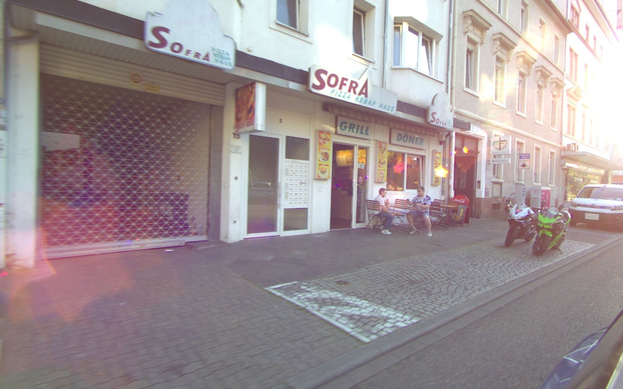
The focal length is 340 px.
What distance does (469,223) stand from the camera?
12727mm

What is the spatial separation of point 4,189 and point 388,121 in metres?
8.83

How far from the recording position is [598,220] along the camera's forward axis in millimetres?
13527

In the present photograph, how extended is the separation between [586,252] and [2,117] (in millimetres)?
11840

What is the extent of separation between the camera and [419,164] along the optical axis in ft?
41.1

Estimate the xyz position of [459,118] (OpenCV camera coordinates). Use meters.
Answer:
(5.86, -2.90, 13.46)

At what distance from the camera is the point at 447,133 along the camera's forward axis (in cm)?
1257

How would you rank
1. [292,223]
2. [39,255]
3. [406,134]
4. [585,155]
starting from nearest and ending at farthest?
[39,255]
[292,223]
[406,134]
[585,155]

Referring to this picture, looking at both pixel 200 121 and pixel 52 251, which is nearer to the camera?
pixel 52 251

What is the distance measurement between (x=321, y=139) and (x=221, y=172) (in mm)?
2685

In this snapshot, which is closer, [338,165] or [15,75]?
[15,75]

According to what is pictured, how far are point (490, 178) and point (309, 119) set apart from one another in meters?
10.7

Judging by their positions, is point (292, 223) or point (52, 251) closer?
point (52, 251)

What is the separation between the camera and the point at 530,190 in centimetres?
1893

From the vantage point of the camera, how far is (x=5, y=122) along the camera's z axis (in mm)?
4634

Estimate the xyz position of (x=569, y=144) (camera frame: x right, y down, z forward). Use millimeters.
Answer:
(17750, -3347, 23604)

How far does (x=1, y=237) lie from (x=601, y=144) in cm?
4039

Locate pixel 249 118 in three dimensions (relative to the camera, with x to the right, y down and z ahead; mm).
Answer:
(-1232, -1430, 6585)

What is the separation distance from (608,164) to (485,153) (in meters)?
23.9

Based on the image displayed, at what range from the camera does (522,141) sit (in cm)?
1835

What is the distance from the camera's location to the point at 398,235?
30.1 ft

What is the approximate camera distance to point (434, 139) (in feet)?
40.5

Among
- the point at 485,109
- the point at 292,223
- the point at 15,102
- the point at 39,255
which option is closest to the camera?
the point at 15,102
